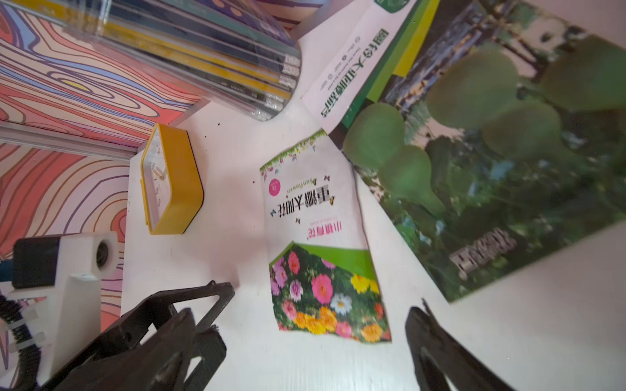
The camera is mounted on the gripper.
Gripper pointing at the sunflower packet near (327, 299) with under 0.04 m of offset from its axis?

No.

Still short of the sunflower packet after the jaws advance 0.024 m straight ahead?

Yes.

